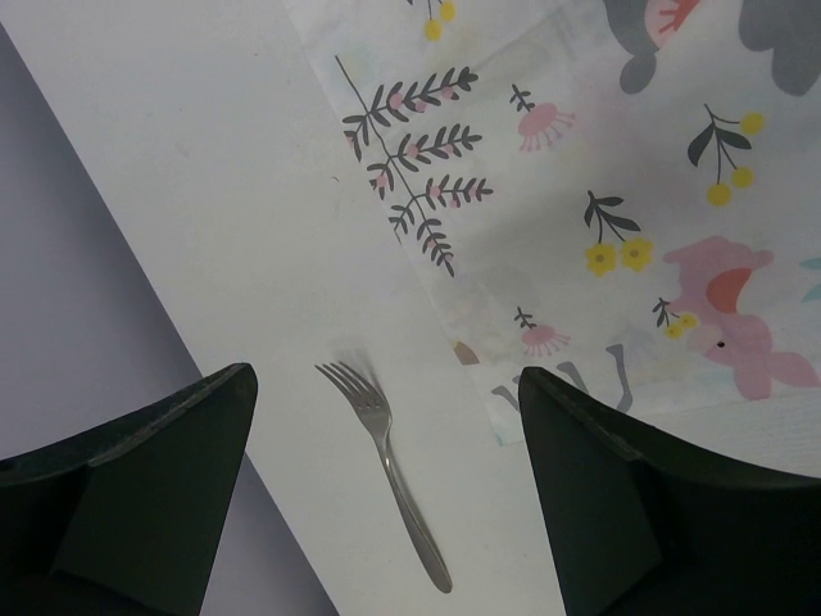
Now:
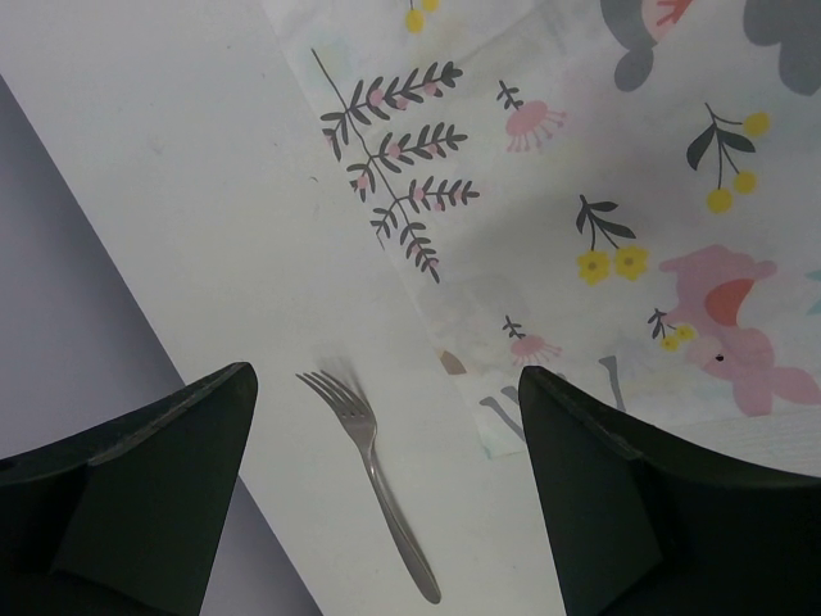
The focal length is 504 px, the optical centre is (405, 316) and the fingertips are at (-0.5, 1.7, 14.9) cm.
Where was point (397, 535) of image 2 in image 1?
[410, 524]
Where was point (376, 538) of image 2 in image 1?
[389, 527]
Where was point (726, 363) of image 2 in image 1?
[727, 349]
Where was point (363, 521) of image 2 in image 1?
[377, 511]
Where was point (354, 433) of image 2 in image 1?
[369, 423]
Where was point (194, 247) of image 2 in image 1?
[217, 245]
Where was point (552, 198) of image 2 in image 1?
[561, 194]
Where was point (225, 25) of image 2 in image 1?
[253, 34]
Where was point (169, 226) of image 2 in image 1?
[194, 225]
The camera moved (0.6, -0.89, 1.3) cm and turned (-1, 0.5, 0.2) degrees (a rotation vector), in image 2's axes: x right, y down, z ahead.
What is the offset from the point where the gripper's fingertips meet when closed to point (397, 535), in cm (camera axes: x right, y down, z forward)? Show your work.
Same point in image 1: (410, 524)
Lens distortion: small
With the camera's turn undone = (410, 524) rotated by (1, -0.5, -0.2) degrees = (406, 514)
Shift in y = 514 - 535 = -21 px
Pixels from centre = 514 - 316 = 198 px
Depth = (focal length · move down - pixels from centre · move ahead) / shift = (504 · (-0.89) - 198 · 1.3) / (-21) = (-448.56 - 257.4) / (-21) = -705.96 / (-21) = 33.6 cm
Right of the camera = (x - centre x) · depth / focal length = (397 - 405) · 33.6 / 504 = -0.5 cm
Down from the camera = (y - centre y) · depth / focal length = (535 - 316) · 33.6 / 504 = 14.6 cm
Offset = (right, down, depth) - fingertips = (-0.5, 14.6, 33.6) - (-0.5, 1.7, 14.9) = (0.0, 12.9, 18.7) cm
Between the fingers? no
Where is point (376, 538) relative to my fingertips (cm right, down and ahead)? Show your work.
Same point in image 1: (389, 527)
Lens distortion: small
With the camera's turn undone = (389, 527) rotated by (1, -0.5, -0.2) degrees = (385, 517)
Shift in y = 517 - 538 = -21 px
Pixels from centre = 517 - 316 = 201 px
Depth = (focal length · move down - pixels from centre · move ahead) / shift = (504 · (-0.89) - 201 · 1.3) / (-21) = (-448.56 - 261.3) / (-21) = -709.86 / (-21) = 33.8 cm
Right of the camera = (x - centre x) · depth / focal length = (376 - 405) · 33.8 / 504 = -1.9 cm
Down from the camera = (y - centre y) · depth / focal length = (538 - 316) · 33.8 / 504 = 14.9 cm
Offset = (right, down, depth) - fingertips = (-1.9, 14.9, 33.8) - (-0.5, 1.7, 14.9) = (-1.4, 13.2, 18.9) cm
Between the fingers? no
